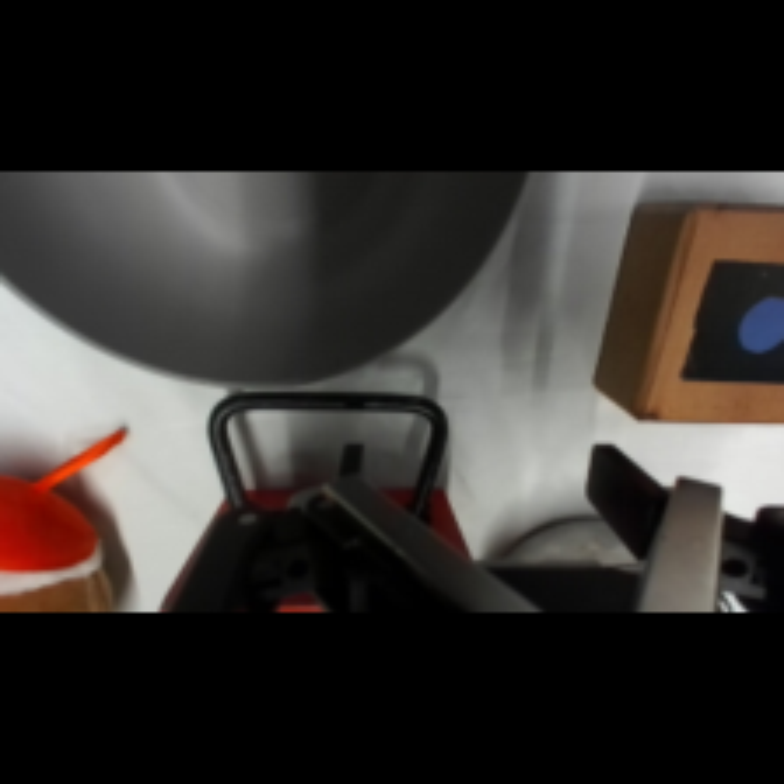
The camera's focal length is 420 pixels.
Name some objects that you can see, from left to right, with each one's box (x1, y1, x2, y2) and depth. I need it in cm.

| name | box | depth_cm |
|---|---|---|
| large gray bowl | [0, 172, 522, 385] | 17.6 |
| orange spoon | [35, 427, 126, 494] | 19.4 |
| brown cardboard box | [595, 206, 784, 424] | 16.5 |

